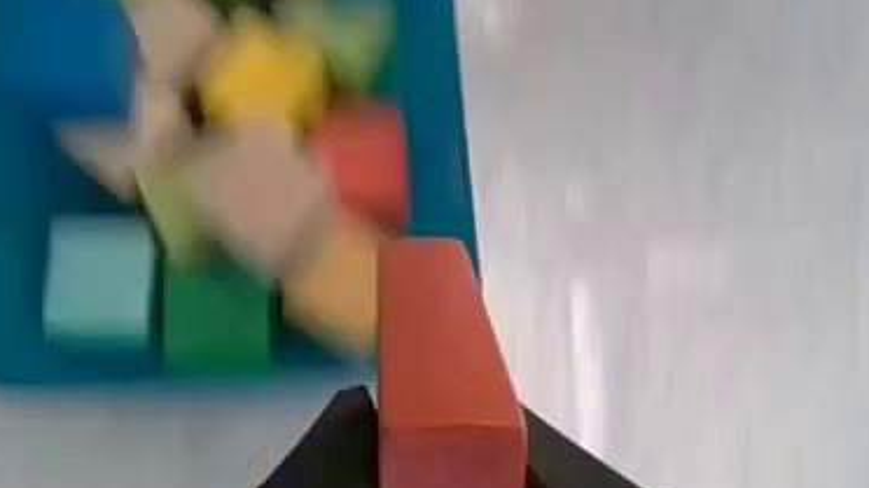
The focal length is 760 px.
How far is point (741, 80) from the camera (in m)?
0.274
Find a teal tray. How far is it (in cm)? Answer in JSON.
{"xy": [29, 187], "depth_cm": 21.2}
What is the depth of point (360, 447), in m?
0.084
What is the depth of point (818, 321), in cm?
25.8
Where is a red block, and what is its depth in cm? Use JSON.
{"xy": [449, 409], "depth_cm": 7.5}
